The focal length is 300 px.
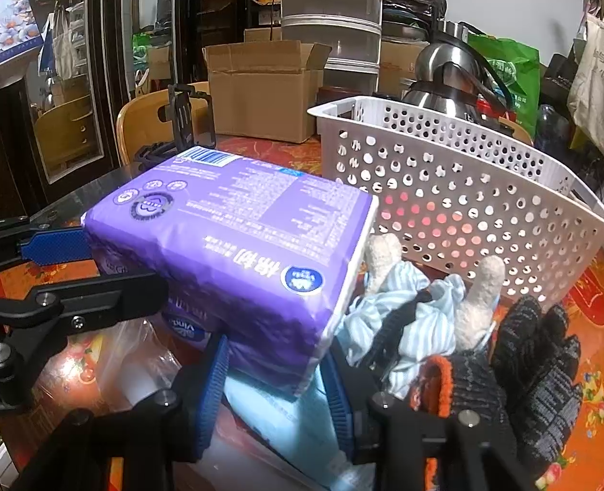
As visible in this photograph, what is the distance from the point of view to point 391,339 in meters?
0.128

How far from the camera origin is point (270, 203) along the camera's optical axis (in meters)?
0.125

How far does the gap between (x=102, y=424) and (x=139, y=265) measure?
0.225 ft

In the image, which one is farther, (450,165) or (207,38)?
(207,38)

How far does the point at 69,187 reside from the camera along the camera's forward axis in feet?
2.189

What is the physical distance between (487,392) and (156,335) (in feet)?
0.564

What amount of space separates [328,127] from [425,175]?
8.6 centimetres

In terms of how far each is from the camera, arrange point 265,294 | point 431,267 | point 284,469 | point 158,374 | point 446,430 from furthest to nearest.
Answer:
point 431,267 → point 158,374 → point 284,469 → point 265,294 → point 446,430

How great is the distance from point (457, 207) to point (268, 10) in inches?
48.43

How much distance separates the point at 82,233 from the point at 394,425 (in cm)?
16.0

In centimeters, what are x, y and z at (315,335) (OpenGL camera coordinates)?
(0.5, -2.9, -9.2)

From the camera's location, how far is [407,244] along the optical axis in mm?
256

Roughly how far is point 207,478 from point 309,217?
14.2 centimetres

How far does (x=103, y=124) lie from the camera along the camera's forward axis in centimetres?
68.3

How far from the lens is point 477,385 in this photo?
4.00 inches

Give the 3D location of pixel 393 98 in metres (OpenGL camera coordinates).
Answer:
(0.206, 0.322, -0.571)

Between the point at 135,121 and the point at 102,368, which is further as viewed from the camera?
the point at 135,121

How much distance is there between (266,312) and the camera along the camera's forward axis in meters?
0.095

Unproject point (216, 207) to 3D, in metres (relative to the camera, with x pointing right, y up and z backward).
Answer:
(-0.035, 0.016, -0.118)

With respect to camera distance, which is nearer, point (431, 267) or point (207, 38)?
point (431, 267)

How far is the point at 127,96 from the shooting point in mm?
702

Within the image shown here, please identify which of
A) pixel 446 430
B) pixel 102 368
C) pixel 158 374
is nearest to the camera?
pixel 446 430

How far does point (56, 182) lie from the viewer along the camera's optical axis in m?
0.624
